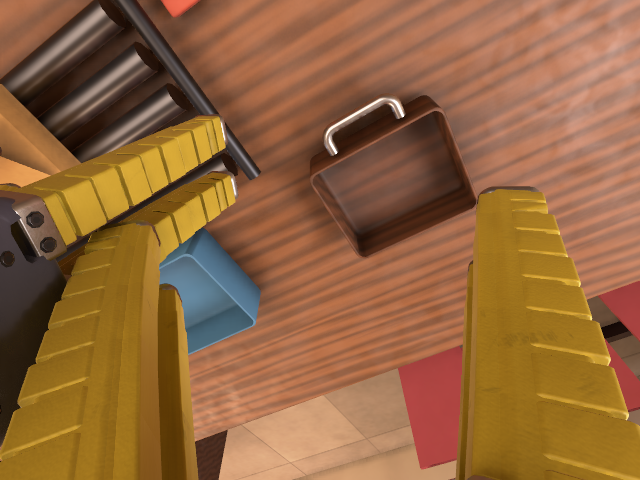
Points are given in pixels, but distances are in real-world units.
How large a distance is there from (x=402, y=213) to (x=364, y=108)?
0.149 meters

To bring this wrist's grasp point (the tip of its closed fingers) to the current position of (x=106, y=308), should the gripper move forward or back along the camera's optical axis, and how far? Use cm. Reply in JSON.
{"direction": "back", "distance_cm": 5.1}

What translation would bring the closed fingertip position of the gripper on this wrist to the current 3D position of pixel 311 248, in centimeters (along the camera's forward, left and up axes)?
(33.1, 1.0, -0.6)

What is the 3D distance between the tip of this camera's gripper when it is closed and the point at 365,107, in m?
0.233

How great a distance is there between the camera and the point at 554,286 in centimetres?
8.5

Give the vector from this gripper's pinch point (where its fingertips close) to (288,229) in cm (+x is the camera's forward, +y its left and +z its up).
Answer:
(31.4, 3.7, 1.8)

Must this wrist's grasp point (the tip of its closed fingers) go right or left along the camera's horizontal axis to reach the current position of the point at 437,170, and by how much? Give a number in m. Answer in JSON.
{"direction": "right", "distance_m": 0.131}

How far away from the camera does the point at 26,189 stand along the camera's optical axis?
117 mm

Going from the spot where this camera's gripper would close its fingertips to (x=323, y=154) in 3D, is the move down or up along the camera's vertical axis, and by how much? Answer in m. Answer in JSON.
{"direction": "up", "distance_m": 0.094}

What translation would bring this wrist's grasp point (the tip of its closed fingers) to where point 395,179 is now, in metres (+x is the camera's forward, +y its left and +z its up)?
(0.276, -0.086, 0.073)

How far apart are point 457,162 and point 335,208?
0.135m

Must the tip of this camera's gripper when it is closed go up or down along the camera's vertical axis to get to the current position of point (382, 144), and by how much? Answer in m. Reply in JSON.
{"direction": "up", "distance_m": 0.106}

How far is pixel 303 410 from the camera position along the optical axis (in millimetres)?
2109

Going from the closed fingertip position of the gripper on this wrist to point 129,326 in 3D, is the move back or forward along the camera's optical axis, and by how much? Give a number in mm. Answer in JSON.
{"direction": "back", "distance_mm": 56}

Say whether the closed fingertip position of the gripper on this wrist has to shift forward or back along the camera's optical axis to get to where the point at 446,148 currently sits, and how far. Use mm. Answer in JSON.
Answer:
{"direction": "forward", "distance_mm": 255}

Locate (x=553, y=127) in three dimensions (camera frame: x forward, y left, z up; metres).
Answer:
(0.396, -0.245, 0.118)

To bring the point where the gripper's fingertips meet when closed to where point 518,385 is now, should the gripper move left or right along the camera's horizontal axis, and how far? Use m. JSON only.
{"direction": "right", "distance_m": 0.036}

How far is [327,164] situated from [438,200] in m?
0.147

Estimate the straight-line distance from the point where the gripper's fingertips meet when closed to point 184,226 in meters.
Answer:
0.066

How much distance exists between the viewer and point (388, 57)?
0.355 meters
